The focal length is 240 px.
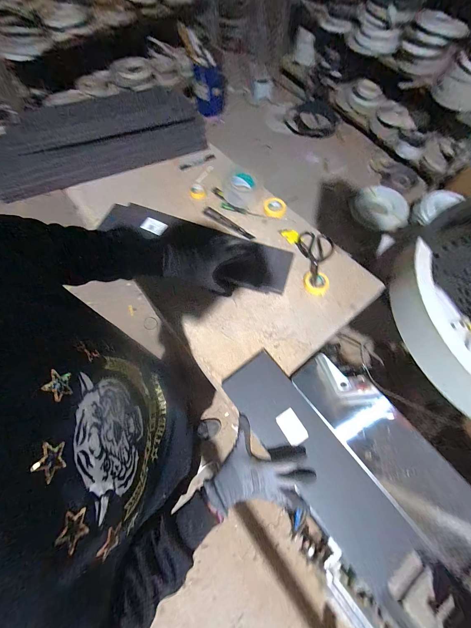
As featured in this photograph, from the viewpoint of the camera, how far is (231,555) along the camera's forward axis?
3.850ft

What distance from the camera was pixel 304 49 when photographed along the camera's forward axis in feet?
6.289

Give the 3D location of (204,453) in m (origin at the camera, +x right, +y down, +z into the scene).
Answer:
(-0.171, 0.759, 1.270)

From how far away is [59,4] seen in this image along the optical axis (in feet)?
4.755

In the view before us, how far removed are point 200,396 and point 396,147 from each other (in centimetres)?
247.2

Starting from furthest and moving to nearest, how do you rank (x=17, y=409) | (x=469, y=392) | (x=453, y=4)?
(x=453, y=4)
(x=469, y=392)
(x=17, y=409)

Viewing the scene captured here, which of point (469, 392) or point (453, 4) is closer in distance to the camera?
point (469, 392)

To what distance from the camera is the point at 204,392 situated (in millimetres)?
1479

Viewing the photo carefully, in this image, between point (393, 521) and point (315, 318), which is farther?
point (315, 318)

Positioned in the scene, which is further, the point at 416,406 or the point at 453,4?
the point at 453,4

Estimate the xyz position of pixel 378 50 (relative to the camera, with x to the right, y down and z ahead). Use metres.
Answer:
(0.988, -1.820, 1.706)

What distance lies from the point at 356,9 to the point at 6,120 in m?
2.254

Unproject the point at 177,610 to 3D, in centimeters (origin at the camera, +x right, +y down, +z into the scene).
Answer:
(-27.6, 140.9, 109.1)

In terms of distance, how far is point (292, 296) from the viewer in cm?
61.6

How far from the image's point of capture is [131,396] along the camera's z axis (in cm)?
30.8

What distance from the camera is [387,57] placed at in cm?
171.6

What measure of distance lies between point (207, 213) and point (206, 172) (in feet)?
0.626

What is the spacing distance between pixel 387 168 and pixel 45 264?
2560 mm

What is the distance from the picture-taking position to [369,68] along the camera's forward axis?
1.812m

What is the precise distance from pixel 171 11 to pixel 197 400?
9.328 ft

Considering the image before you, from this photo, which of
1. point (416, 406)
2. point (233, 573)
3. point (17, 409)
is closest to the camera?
point (17, 409)

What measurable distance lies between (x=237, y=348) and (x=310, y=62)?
8.431ft

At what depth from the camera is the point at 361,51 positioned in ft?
5.744
